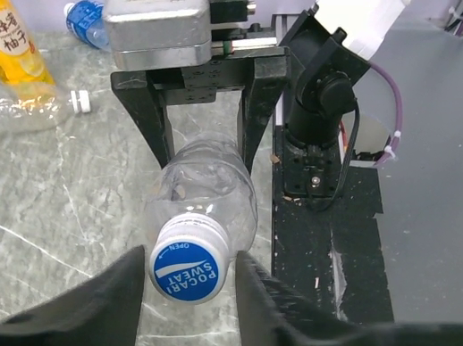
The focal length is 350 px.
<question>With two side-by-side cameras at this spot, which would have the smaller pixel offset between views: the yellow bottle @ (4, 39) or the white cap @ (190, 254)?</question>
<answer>the yellow bottle</answer>
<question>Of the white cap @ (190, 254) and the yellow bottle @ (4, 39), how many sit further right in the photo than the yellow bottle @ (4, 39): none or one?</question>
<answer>one</answer>
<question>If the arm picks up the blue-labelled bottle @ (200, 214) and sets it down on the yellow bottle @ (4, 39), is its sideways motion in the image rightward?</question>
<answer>no</answer>
